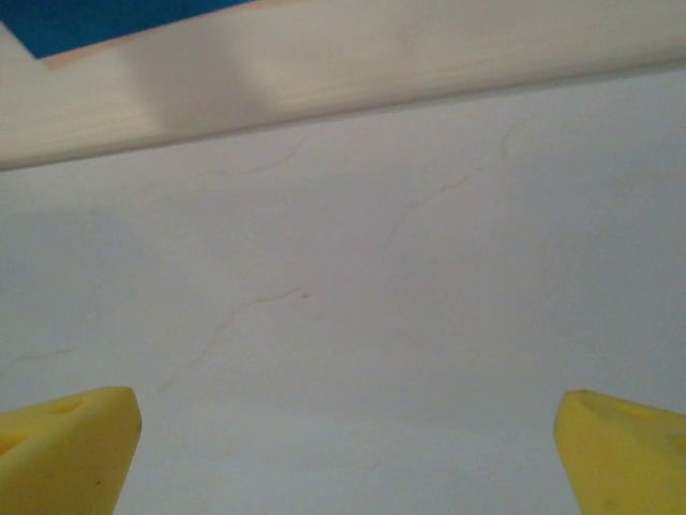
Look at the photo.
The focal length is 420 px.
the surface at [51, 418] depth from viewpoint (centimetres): 7
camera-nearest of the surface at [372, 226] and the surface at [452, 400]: surface at [452, 400]
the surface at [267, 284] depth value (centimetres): 37
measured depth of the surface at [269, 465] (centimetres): 28
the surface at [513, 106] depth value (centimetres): 40
